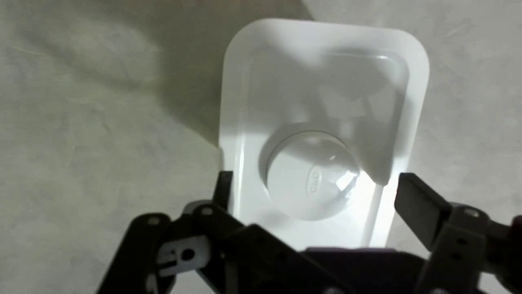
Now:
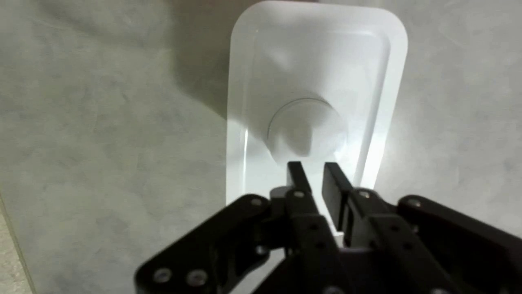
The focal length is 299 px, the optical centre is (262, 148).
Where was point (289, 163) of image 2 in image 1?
moved
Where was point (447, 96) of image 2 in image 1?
[451, 127]
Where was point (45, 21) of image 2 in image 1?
[20, 45]
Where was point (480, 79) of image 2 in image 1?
[484, 110]
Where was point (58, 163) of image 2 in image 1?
[30, 198]
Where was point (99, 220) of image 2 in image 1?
[74, 260]
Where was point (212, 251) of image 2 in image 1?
on the gripper
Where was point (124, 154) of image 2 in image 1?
[104, 188]
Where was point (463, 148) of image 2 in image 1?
[469, 181]
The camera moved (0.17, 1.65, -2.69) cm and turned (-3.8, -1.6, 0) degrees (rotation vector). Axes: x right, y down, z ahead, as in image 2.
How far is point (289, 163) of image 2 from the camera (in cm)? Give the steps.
In image 1: it moved, so can't triangulate
Depth ≈ 16.0 cm
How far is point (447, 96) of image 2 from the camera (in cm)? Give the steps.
In image 1: (451, 127)
Lens distortion: small
With the camera's turn undone = (451, 127) rotated by (3.8, 1.6, 0) degrees = (464, 106)
Parallax in x = 464 - 447 = 17 px
Pixels from centre = 464 - 262 = 202 px
Depth = (focal length · move right - pixels from centre · move ahead) / parallax = (299 · 0.17 - 202 · (-2.69)) / 17 = (50.83 - (-543.38)) / 17 = 594.21 / 17 = 35.0 cm
